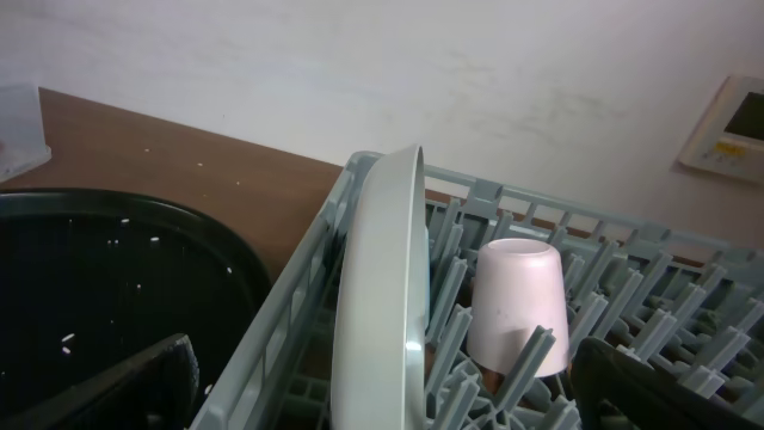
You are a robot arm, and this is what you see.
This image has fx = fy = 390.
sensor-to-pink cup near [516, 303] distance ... 10.5 inches
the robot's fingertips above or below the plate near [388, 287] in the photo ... below
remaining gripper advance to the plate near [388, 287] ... 0.6 inches
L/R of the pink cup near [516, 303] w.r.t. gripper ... right
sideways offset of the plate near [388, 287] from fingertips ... right by 0.1 inches
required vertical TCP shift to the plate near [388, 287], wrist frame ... up by 0.4 inches
